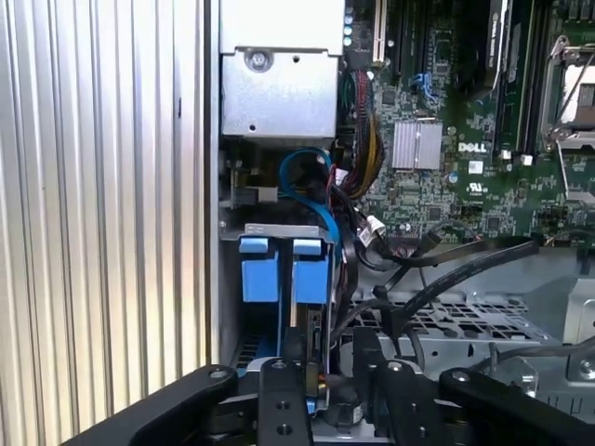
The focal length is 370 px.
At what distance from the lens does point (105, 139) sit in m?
0.36

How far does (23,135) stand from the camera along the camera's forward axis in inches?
14.22

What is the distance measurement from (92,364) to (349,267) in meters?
0.32

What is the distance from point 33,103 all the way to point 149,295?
22.0cm

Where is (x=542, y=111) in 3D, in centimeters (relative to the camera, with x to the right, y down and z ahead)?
(22.4, -10.6, 33.3)

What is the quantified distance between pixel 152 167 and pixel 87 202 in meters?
0.08

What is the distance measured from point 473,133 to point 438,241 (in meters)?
0.11

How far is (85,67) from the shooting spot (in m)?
0.35

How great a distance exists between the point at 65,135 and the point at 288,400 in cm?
37.8

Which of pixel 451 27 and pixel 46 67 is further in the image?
pixel 46 67

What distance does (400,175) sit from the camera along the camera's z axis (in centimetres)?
34.5

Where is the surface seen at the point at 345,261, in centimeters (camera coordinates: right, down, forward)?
(3.2, 2.4, 25.3)

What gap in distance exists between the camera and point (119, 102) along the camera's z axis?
35.8 centimetres

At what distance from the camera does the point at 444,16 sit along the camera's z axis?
323 mm

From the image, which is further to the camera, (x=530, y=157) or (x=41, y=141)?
(x=41, y=141)

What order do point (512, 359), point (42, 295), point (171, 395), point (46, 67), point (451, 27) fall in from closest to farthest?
point (171, 395)
point (512, 359)
point (451, 27)
point (46, 67)
point (42, 295)

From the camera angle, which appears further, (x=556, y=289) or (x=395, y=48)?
(x=395, y=48)

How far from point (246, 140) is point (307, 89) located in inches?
1.92

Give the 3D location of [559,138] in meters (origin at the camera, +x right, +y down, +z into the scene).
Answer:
(0.239, -0.081, 0.333)

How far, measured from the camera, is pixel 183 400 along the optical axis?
0.299ft

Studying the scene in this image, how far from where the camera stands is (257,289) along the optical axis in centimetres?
22.3

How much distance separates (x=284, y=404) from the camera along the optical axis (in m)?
0.09

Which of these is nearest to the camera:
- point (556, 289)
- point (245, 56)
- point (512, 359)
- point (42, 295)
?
point (245, 56)
